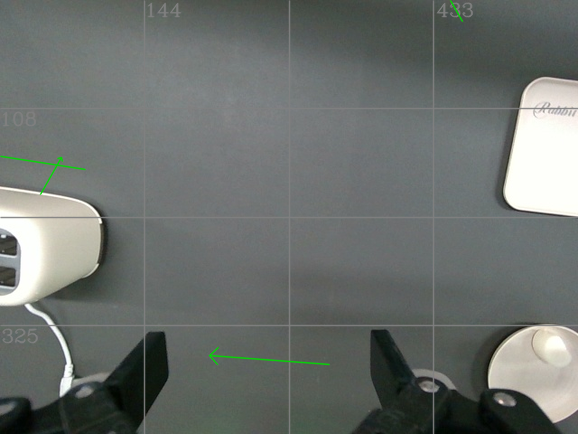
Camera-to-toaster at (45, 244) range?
The depth is 451 millimetres.
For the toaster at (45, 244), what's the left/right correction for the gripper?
From here, 310 millimetres left.
